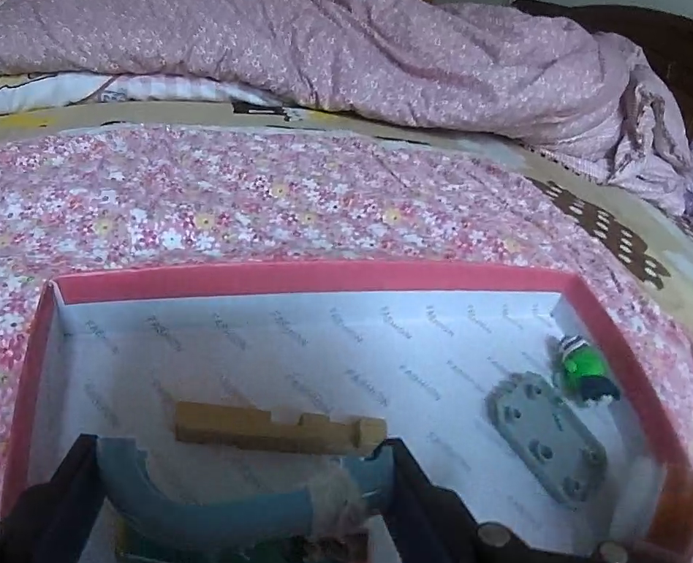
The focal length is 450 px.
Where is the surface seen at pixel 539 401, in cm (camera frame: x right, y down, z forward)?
(9.8, 5.5, 20.1)

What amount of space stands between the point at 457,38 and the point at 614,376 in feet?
2.024

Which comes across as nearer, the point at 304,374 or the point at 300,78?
the point at 304,374

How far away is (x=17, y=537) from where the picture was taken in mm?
56

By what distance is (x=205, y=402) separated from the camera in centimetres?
15.9

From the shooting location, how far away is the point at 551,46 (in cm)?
62.0

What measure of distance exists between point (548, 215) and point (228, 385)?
406 millimetres

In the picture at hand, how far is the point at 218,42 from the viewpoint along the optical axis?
56.1cm

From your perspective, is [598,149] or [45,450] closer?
[45,450]

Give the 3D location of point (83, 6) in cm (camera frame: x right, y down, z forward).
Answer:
(-35.9, -43.5, 49.8)

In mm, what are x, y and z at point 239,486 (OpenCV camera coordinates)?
(-34, 70, 138)

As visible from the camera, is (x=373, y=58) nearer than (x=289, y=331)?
No

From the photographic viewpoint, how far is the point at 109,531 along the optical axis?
4.38 inches

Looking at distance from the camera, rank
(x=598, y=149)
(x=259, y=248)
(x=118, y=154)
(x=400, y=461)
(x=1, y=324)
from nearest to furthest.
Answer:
1. (x=400, y=461)
2. (x=1, y=324)
3. (x=259, y=248)
4. (x=118, y=154)
5. (x=598, y=149)

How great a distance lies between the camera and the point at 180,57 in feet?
1.796

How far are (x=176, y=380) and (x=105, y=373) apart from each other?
2.9 cm

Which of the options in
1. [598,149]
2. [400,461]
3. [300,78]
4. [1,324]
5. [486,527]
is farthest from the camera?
[598,149]

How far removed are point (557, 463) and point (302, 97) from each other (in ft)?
1.976

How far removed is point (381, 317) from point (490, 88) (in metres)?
0.536

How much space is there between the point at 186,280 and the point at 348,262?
0.070 meters

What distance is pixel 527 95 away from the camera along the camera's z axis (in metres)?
0.604

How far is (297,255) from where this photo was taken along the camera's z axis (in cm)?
26.1

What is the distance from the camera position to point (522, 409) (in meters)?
0.195
